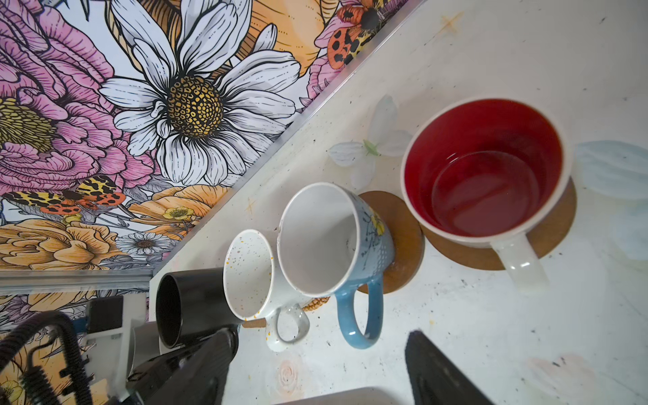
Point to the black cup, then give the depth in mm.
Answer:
[189, 304], 266 mm

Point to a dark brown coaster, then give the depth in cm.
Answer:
(554, 224), 16.8 cm

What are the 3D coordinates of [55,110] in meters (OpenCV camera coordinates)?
(-0.338, -0.127, 0.294)

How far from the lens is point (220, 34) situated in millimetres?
278

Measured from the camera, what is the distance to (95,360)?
21.0 centimetres

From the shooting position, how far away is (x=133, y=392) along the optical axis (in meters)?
0.202

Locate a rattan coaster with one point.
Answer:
(317, 302)

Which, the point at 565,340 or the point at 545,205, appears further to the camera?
the point at 565,340

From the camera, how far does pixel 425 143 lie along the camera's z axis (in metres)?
0.164

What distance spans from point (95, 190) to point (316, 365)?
482mm

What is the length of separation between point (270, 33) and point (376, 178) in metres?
0.223

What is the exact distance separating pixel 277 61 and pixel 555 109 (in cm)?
31.4

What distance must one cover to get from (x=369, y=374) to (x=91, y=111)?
46.9 cm

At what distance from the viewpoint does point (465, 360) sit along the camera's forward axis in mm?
196

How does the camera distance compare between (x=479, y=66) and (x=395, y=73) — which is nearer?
(x=479, y=66)

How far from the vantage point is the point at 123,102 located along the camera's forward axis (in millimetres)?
308

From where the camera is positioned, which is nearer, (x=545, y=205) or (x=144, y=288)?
(x=545, y=205)

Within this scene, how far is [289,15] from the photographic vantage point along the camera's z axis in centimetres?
28.4

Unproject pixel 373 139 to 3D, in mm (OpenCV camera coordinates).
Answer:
(71, -89, 289)

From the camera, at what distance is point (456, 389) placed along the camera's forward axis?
0.063 metres
